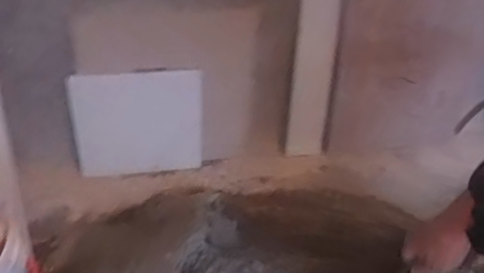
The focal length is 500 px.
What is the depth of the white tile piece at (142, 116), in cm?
117.5
